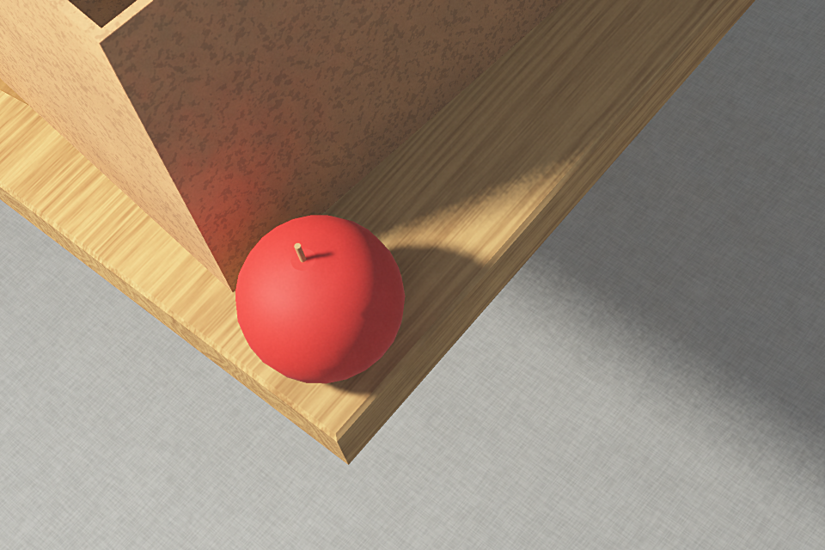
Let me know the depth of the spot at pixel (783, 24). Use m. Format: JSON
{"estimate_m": 1.453}
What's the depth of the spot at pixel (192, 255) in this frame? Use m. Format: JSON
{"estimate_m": 0.620}
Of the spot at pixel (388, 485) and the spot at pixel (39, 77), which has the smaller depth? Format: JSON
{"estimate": "spot at pixel (39, 77)"}
